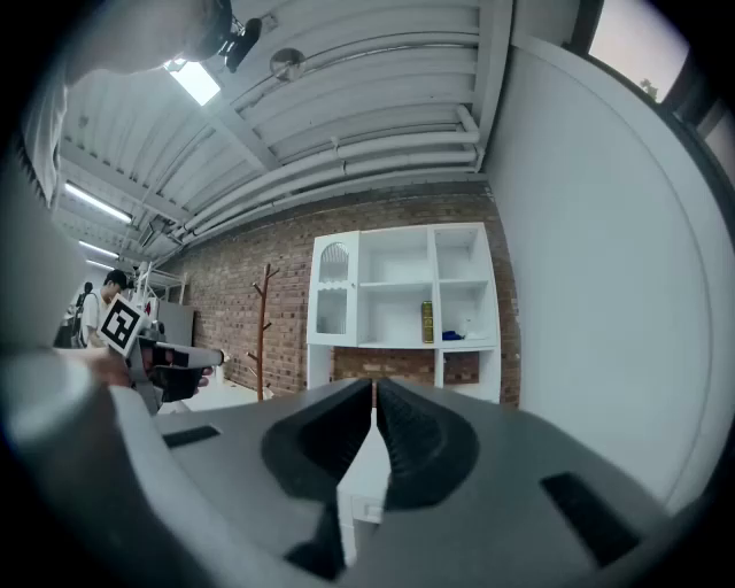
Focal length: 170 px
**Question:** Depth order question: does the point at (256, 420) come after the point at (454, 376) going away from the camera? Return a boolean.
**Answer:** False

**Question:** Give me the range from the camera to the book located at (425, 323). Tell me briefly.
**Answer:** Approximately 882 mm.

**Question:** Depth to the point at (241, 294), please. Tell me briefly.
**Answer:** It's 1564 mm away.

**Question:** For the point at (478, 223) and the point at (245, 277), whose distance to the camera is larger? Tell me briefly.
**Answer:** The point at (245, 277) lies farther out.

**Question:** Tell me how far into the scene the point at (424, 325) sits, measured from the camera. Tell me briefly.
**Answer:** Depth: 890 mm.

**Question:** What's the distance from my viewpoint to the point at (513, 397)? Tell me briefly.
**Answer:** It's 858 mm away.

